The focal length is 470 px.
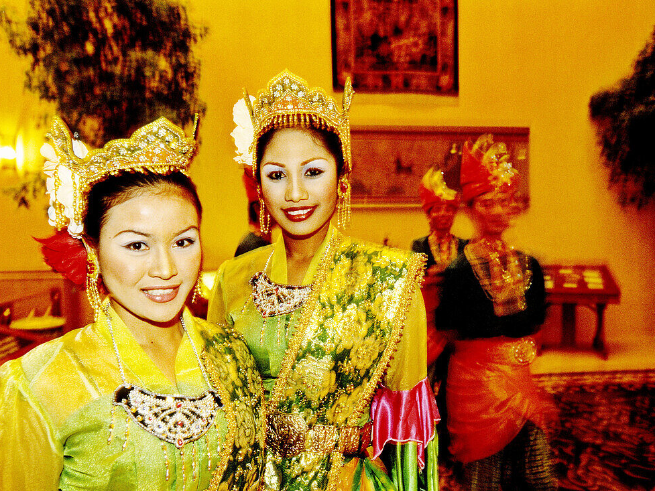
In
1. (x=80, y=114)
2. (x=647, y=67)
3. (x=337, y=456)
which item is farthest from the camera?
(x=647, y=67)

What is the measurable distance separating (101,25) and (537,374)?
5186 mm

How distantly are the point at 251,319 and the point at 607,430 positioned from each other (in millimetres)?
3549

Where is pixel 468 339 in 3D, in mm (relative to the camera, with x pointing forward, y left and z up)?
(2222, -663, -440)

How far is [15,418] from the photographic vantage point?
0.81 m

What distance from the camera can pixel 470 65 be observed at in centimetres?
575

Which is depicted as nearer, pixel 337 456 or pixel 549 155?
pixel 337 456

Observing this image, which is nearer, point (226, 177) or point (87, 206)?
point (87, 206)

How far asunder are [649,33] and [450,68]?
2.53 m

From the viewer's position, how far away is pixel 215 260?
5.50m

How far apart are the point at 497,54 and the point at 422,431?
5.57 metres

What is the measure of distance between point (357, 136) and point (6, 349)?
4.11 metres

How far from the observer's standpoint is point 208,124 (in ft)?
17.9

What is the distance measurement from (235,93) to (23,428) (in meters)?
5.19

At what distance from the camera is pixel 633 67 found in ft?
17.8

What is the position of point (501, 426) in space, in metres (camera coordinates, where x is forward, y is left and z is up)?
(2.09, -0.77, -0.80)

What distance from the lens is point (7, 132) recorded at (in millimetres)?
5273

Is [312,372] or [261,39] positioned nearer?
[312,372]

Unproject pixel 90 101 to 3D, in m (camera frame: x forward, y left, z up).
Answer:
(3.76, 1.90, 1.15)

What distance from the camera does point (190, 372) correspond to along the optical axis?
1.00 meters

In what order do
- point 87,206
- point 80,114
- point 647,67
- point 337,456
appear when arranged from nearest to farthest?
point 87,206 < point 337,456 < point 80,114 < point 647,67

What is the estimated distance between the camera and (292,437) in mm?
1271

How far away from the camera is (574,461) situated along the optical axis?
3.26 m
